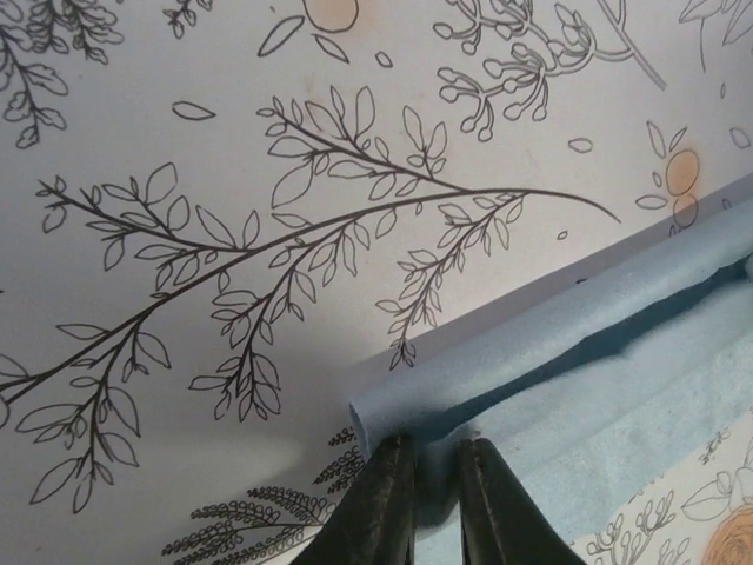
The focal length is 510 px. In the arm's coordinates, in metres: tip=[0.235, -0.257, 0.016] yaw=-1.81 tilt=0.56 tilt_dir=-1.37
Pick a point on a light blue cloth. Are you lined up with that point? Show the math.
Light blue cloth: at (599, 385)
Spot straight below the gripper: (428, 457)
Offset right in the picture ≈ 0.046 m
Offset up in the picture ≈ 0.004 m
Picture right, in the arm's axes = (cos(yaw), sin(yaw)) = (cos(-1.81), sin(-1.81)) = (-0.237, -0.972)
Picture up, in the arm's axes = (-sin(yaw), cos(yaw)) = (0.972, -0.237)
Move = offset right × picture right + offset up × picture up = 0.046 × (-0.237, -0.972) + 0.004 × (0.972, -0.237) = (-0.007, -0.046) m
Target = tip + move = (0.235, -0.257) + (-0.007, -0.046) = (0.228, -0.303) m
Distance to move = √((-0.007)² + (-0.046)²) = 0.047 m
Lined up (within 0.02 m)? 0.047 ≥ 0.02, so no
